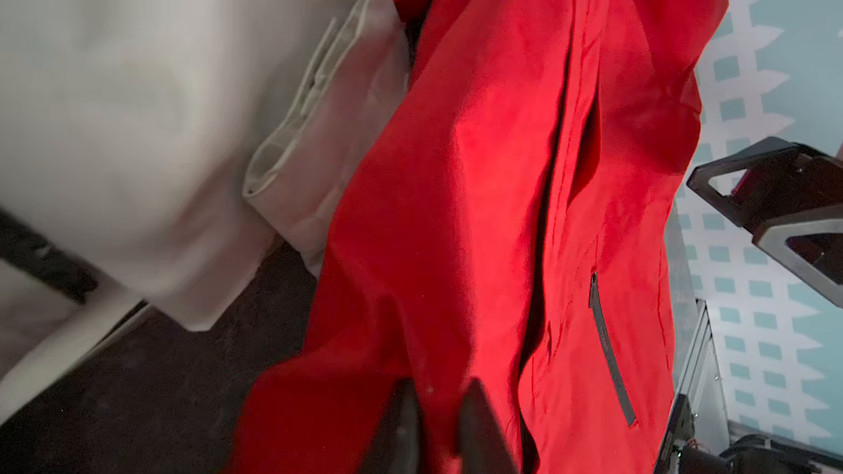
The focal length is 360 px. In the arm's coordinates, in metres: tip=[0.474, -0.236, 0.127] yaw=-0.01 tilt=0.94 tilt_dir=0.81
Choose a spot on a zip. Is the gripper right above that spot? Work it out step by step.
Zip: at (622, 396)
Where the gripper would land: (283, 336)
Error right in the picture ≈ 0.319 m
Error up in the picture ≈ -0.091 m
Picture right, in the arm's axes = (cos(yaw), sin(yaw)) = (cos(-0.01), sin(-0.01)) = (1.000, -0.010)
Picture up, in the arm's axes = (-sin(yaw), cos(yaw)) = (0.010, 1.000)
Move = error right * picture right + error up * picture up = 0.319 * (1.000, -0.010) + (-0.091) * (0.010, 1.000) = (0.318, -0.094) m
Goal = tip + move = (0.474, -0.236) + (0.318, -0.094) = (0.792, -0.330) m
Distance to move = sqrt(0.318^2 + (-0.094)^2) = 0.332 m
Lined up (within 0.02 m)? 0.332 >= 0.02, so no
